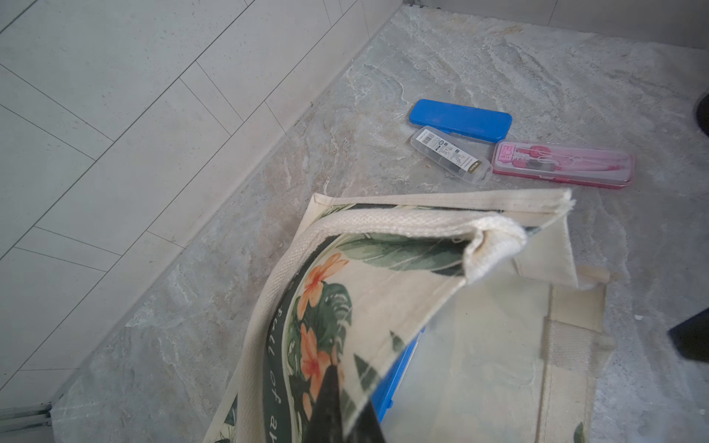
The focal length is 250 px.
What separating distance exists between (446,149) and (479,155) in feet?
0.166

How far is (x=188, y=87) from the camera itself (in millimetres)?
408

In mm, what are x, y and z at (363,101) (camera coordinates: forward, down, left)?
(514, -251, -37)

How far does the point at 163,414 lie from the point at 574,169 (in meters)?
0.694

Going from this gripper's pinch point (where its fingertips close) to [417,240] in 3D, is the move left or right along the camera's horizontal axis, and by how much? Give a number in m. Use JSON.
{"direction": "right", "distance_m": 0.029}

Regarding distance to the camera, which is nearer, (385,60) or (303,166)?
(303,166)

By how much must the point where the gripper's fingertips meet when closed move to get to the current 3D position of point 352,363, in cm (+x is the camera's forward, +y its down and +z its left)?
(-1.6, -1.1, -0.2)

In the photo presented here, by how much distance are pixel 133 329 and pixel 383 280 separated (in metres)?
0.587

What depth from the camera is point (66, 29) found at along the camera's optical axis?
0.301 m

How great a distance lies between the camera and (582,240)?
1.023 ft

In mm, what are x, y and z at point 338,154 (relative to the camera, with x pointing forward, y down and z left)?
(481, -136, 16)

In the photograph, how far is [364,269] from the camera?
102 mm

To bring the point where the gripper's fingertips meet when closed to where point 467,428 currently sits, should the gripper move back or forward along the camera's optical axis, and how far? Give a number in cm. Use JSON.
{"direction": "forward", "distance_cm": 17.3}

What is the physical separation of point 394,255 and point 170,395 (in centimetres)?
48.6

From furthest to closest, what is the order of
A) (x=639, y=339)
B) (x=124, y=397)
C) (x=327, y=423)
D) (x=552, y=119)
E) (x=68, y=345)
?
(x=68, y=345), (x=124, y=397), (x=552, y=119), (x=639, y=339), (x=327, y=423)

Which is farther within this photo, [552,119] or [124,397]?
[124,397]

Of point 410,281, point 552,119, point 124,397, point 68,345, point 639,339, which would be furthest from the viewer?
point 68,345

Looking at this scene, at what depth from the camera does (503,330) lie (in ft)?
0.955

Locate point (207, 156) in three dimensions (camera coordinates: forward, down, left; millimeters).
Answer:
(476, -132, 266)

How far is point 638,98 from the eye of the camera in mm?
357

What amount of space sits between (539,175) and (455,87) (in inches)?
8.51

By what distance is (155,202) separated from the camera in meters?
0.453

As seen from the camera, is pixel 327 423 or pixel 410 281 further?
pixel 410 281

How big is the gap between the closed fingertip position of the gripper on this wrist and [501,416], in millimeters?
274

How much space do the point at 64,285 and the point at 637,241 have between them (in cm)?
83.6

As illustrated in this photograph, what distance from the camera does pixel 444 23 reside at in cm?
53.0

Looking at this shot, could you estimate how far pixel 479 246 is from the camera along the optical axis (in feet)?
0.278
